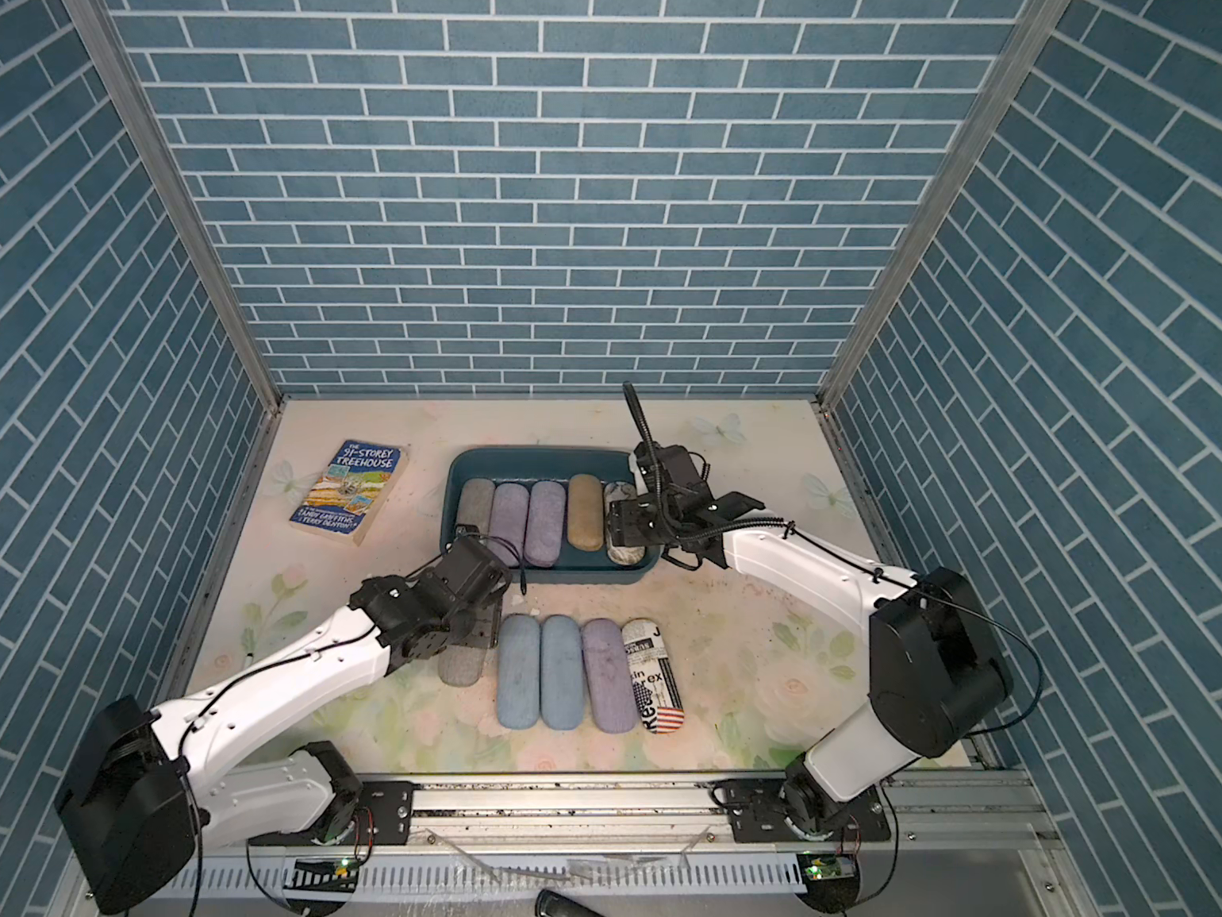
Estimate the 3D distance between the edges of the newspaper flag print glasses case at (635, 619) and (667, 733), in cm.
15.9
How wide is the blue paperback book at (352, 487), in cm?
14.6
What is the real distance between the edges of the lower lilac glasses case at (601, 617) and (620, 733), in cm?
16.3
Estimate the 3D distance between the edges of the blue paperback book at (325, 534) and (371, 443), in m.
0.193
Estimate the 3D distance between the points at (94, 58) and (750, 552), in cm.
101.4
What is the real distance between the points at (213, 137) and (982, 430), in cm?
121.0
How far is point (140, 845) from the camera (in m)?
0.389
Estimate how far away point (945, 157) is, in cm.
88.9
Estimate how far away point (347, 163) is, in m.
0.895
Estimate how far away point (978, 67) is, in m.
0.802
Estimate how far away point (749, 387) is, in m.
1.272
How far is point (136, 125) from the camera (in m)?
0.824
